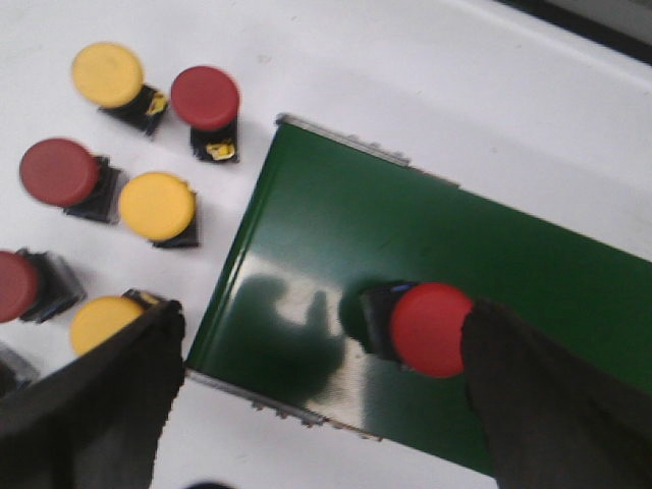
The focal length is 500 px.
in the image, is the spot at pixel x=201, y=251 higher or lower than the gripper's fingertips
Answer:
Higher.
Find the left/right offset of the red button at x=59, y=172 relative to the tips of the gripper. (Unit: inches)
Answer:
Left by 5.4 inches.
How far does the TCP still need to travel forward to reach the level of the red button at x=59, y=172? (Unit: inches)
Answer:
About 6.3 inches.
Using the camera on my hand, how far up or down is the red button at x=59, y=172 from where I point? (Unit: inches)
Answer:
Up by 0.2 inches.
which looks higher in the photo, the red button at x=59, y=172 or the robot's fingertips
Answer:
The red button at x=59, y=172.
